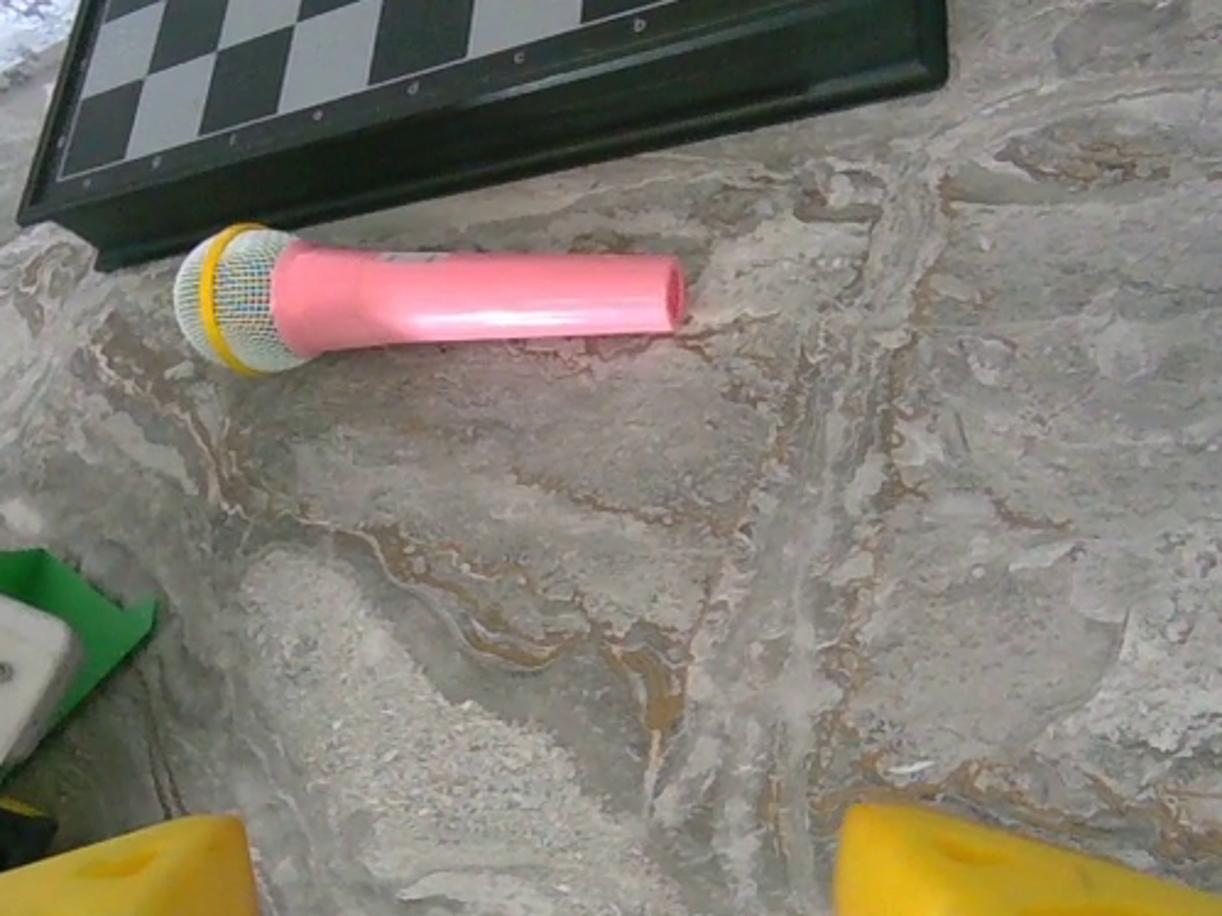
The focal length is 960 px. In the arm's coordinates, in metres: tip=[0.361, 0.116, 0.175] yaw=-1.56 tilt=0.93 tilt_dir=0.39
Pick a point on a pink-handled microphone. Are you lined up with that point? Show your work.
Pink-handled microphone: pixel (268, 300)
Going straight down, the gripper lands at: (852, 875)
Error right in the picture ≈ -0.149 m
Error up in the picture ≈ 0.178 m
Picture right, in the arm's axes = (cos(yaw), sin(yaw)) = (cos(-1.56), sin(-1.56)) = (0.011, -1.000)
Picture up, in the arm's axes = (-sin(yaw), cos(yaw)) = (1.000, 0.011)
Move = error right × picture right + error up × picture up = -0.149 × (0.011, -1.000) + 0.178 × (1.000, 0.011) = (0.176, 0.151) m
Target = tip + move = (0.361, 0.116) + (0.176, 0.151) = (0.537, 0.267) m
Length of the move = √(0.176² + 0.151²) = 0.232 m
Lined up (within 0.02 m)? 0.232 ≥ 0.02, so no
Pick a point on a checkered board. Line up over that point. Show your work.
Checkered board: pixel (246, 30)
Going straight down, the gripper lands at: (852, 875)
Error right in the picture ≈ -0.171 m
Error up in the picture ≈ 0.306 m
Picture right, in the arm's axes = (cos(yaw), sin(yaw)) = (cos(-1.56), sin(-1.56)) = (0.011, -1.000)
Picture up, in the arm's axes = (-sin(yaw), cos(yaw)) = (1.000, 0.011)
Move = error right × picture right + error up × picture up = -0.171 × (0.011, -1.000) + 0.306 × (1.000, 0.011) = (0.304, 0.174) m
Target = tip + move = (0.361, 0.116) + (0.304, 0.174) = (0.665, 0.290) m
Length of the move = √(0.304² + 0.174²) = 0.350 m
Lined up before moving (within 0.02 m)? 0.350 ≥ 0.02, so no
